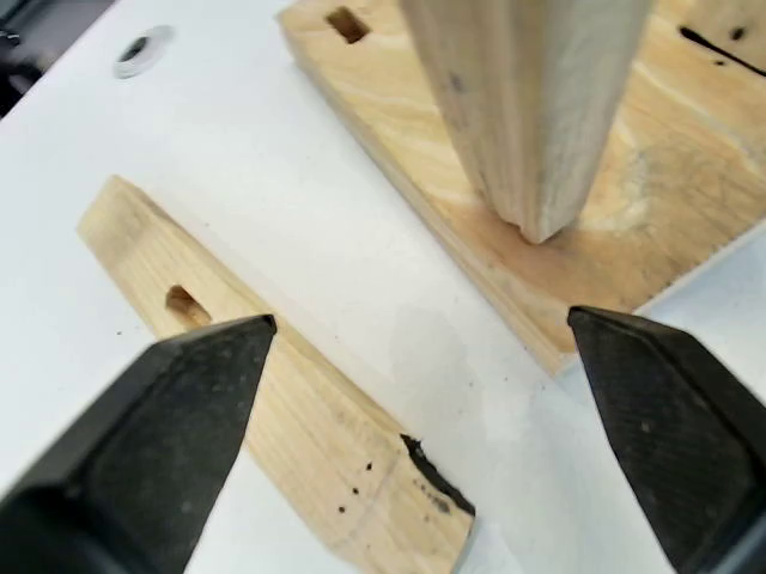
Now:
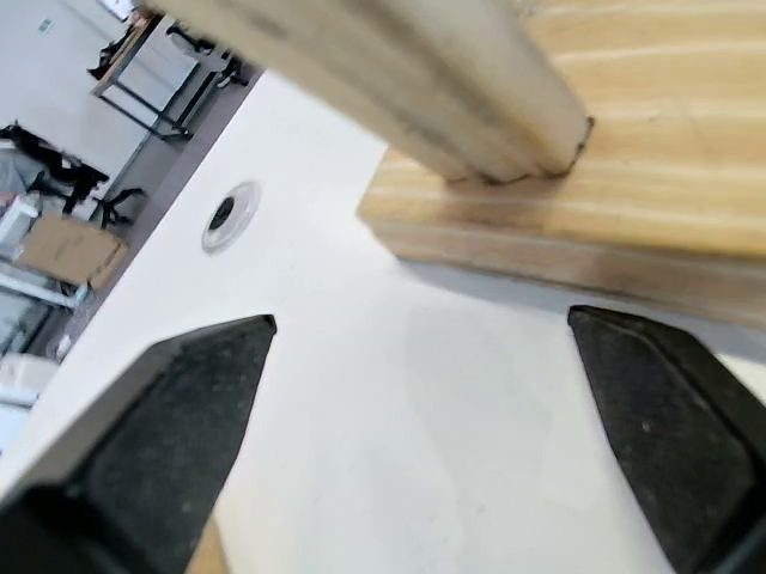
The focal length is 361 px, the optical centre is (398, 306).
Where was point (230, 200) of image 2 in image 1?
[143, 39]
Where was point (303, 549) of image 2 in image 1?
[229, 209]
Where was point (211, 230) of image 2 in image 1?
[121, 62]
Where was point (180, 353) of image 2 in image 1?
on the gripper
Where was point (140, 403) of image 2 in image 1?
on the gripper
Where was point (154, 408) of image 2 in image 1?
on the gripper
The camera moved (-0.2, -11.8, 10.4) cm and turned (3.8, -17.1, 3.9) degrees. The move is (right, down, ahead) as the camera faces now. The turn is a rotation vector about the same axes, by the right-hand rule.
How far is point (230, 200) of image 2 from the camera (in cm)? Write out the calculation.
Match in image 1: (143, 39)
Lens distortion: small
With the camera's turn undone = (143, 39) rotated by (-3.8, 17.1, -3.9) degrees = (273, 120)
Disparity in y = 120 − 200 = -80 px
Pixels from centre = 120 − 306 = -186 px
Depth = (focal length × move down − pixels from centre × move ahead) / disparity = (361 × (-11.8) − (-186) × 10.4) / (-80) = (-4259.8 − (-1934.4)) / (-80) = -2325.4 / (-80) = 29.1 cm
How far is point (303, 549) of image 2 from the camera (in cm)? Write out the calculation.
Match in image 1: (229, 209)
Lens distortion: small
With the camera's turn undone = (229, 209) rotated by (-3.8, 17.1, -3.9) degrees = (344, 249)
Disparity in y = 249 − 549 = -300 px
Pixels from centre = 249 − 306 = -57 px
Depth = (focal length × move down − pixels from centre × move ahead) / disparity = (361 × (-11.8) − (-57) × 10.4) / (-300) = (-4259.8 − (-592.8)) / (-300) = -3667 / (-300) = 12.2 cm
